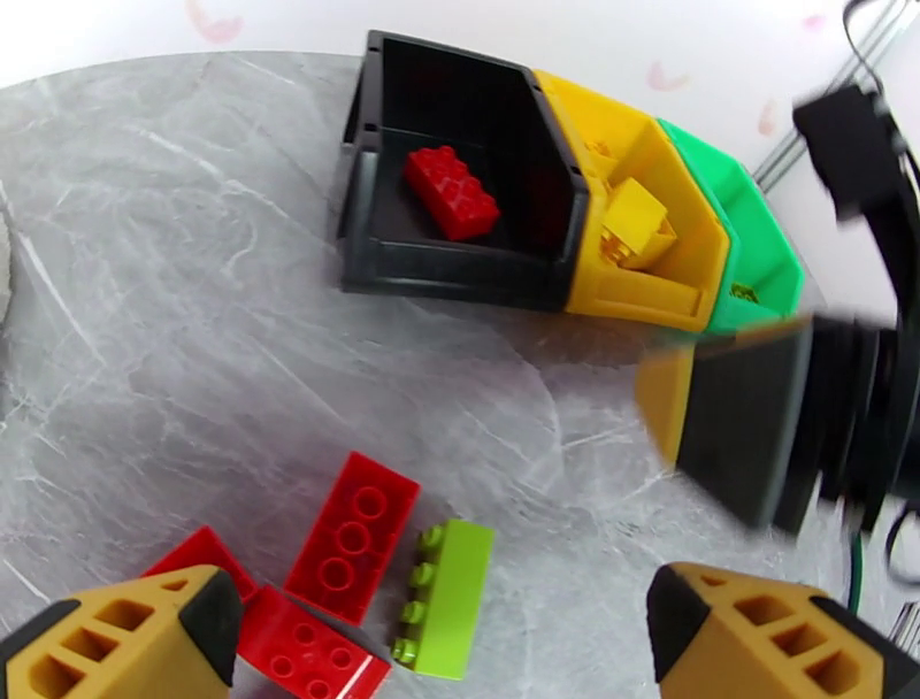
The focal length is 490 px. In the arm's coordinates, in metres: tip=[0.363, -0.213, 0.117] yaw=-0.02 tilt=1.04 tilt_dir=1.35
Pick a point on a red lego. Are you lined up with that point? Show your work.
Red lego: pixel (339, 566)
Where the gripper would land if it went straight down: (376, 603)
Offset right in the image ≈ -0.014 m
Offset up in the image ≈ 0.014 m
Image right, in the arm's axes = (cos(yaw), sin(yaw)) = (cos(-0.02), sin(-0.02)) = (1.000, -0.020)
Image up, in the arm's axes = (-sin(yaw), cos(yaw)) = (0.020, 1.000)
Move = offset right × image right + offset up × image up = -0.014 × (1.000, -0.020) + 0.014 × (0.020, 1.000) = (-0.014, 0.014) m
Goal = tip + move = (0.363, -0.213) + (-0.014, 0.014) = (0.349, -0.199) m
Distance to move = √((-0.014)² + 0.014²) = 0.01980 m
Lined up (within 0.02 m)? 0.01980 < 0.02, so yes
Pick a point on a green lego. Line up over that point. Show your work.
Green lego: pixel (449, 578)
Where the gripper would land if it went straight down: (376, 603)
Offset right in the image ≈ 0.026 m
Offset up in the image ≈ 0.011 m
Image right, in the arm's axes = (cos(yaw), sin(yaw)) = (cos(-0.02), sin(-0.02)) = (1.000, -0.020)
Image up, in the arm's axes = (-sin(yaw), cos(yaw)) = (0.020, 1.000)
Move = offset right × image right + offset up × image up = 0.026 × (1.000, -0.020) + 0.011 × (0.020, 1.000) = (0.026, 0.010) m
Goal = tip + move = (0.363, -0.213) + (0.026, 0.010) = (0.389, -0.203) m
Distance to move = √(0.026² + 0.010²) = 0.028 m
Lined up already (within 0.02 m)? 0.028 ≥ 0.02, so no
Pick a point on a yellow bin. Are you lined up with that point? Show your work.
Yellow bin: pixel (618, 144)
Where the gripper would land if it went straight down: (376, 603)
Offset right in the image ≈ 0.167 m
Offset up in the image ≈ 0.329 m
Image right, in the arm's axes = (cos(yaw), sin(yaw)) = (cos(-0.02), sin(-0.02)) = (1.000, -0.020)
Image up, in the arm's axes = (-sin(yaw), cos(yaw)) = (0.020, 1.000)
Move = offset right × image right + offset up × image up = 0.167 × (1.000, -0.020) + 0.329 × (0.020, 1.000) = (0.174, 0.326) m
Goal = tip + move = (0.363, -0.213) + (0.174, 0.326) = (0.537, 0.113) m
Distance to move = √(0.174² + 0.326²) = 0.370 m
Lined up (within 0.02 m)? 0.370 ≥ 0.02, so no
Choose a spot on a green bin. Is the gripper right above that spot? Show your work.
Green bin: pixel (761, 279)
Where the gripper would land if it went straight down: (376, 603)
Offset right in the image ≈ 0.314 m
Offset up in the image ≈ 0.236 m
Image right, in the arm's axes = (cos(yaw), sin(yaw)) = (cos(-0.02), sin(-0.02)) = (1.000, -0.020)
Image up, in the arm's axes = (-sin(yaw), cos(yaw)) = (0.020, 1.000)
Move = offset right × image right + offset up × image up = 0.314 × (1.000, -0.020) + 0.236 × (0.020, 1.000) = (0.319, 0.230) m
Goal = tip + move = (0.363, -0.213) + (0.319, 0.230) = (0.682, 0.017) m
Distance to move = √(0.319² + 0.230²) = 0.393 m
Lined up (within 0.02 m)? 0.393 ≥ 0.02, so no
